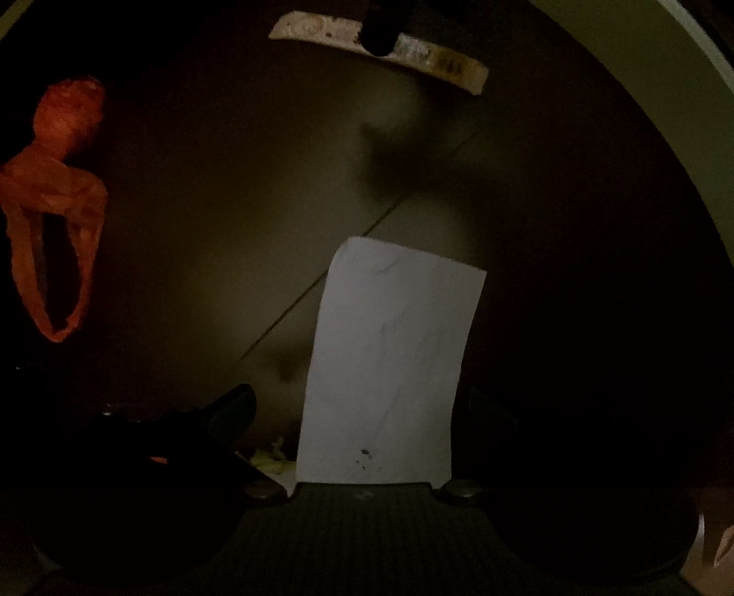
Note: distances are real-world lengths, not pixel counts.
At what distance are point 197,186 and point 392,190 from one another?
0.098m

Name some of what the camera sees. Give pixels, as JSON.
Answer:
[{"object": "orange plastic bag", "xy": [55, 202]}, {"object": "white paper slip", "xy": [386, 367]}]

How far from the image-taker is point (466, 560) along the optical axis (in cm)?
4.2

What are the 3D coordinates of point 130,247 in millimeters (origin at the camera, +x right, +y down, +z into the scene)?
(-127, -36, 157)

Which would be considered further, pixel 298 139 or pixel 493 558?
pixel 298 139

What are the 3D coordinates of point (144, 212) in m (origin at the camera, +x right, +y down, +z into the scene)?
(-0.117, -0.055, 0.155)

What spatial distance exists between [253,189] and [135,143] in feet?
0.307

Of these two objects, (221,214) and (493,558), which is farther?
(221,214)

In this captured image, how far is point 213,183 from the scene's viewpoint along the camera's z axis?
0.497ft

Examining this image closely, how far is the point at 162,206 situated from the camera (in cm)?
15.3

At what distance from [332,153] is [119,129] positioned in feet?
0.483

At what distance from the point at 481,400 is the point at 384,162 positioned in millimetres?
111

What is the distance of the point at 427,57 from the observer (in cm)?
13.9

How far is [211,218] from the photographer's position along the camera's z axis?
153 millimetres

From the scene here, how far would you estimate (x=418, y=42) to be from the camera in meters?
0.138

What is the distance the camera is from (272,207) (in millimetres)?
152

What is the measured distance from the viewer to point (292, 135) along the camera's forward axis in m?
0.149
